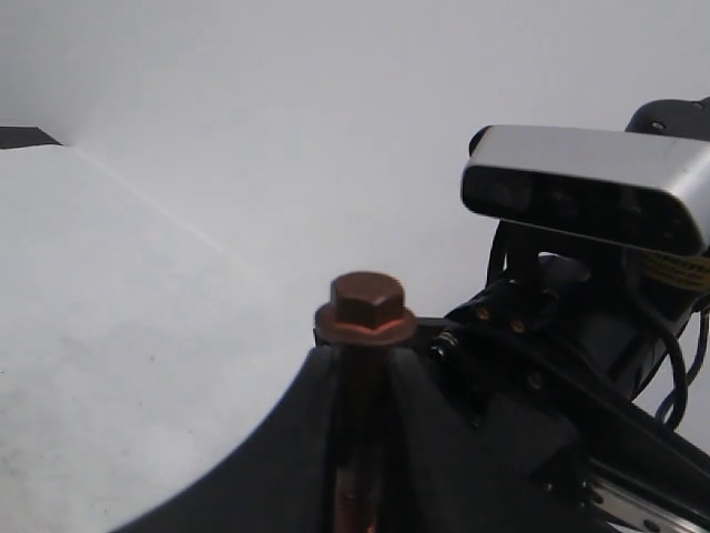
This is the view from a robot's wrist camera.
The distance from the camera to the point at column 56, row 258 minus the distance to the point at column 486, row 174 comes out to 36.6 cm.
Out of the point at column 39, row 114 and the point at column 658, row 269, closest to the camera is the point at column 658, row 269.
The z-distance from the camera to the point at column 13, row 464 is 34.1 cm.
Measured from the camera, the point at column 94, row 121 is 74.3 cm away.
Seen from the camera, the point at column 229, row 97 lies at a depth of 69.0 cm.
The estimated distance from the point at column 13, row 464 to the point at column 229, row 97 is 47.7 cm.
